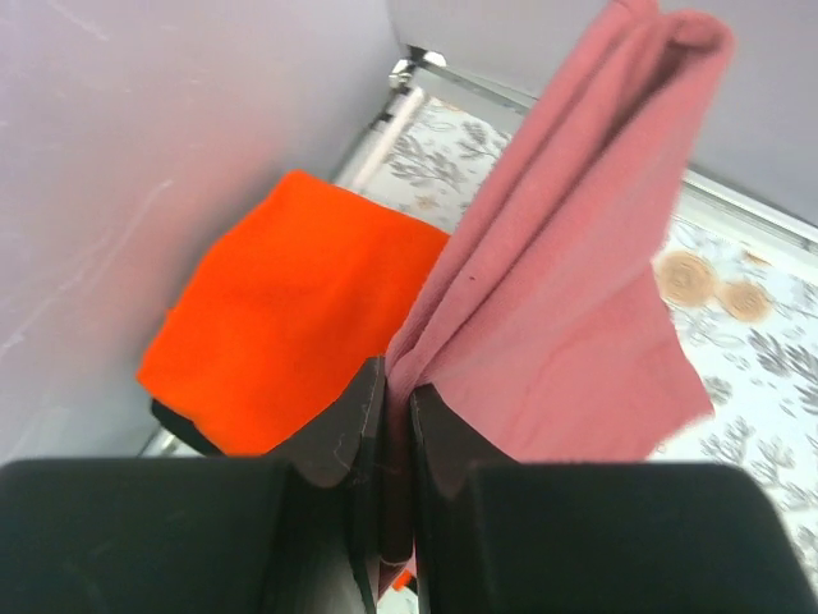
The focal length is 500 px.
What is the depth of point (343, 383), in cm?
31.4
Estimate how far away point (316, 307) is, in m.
0.328
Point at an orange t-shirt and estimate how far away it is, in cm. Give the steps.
Location: (294, 320)
Endpoints: (207, 438), (362, 197)
Size in the image = √((362 − 207)² + (438 − 197)²) = 287 px
Actual size ≈ 19.2 cm
Distance = focal length × actual size / size in the image = 500 × 19.2 / 287 = 33.4 cm
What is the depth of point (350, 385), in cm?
11.9
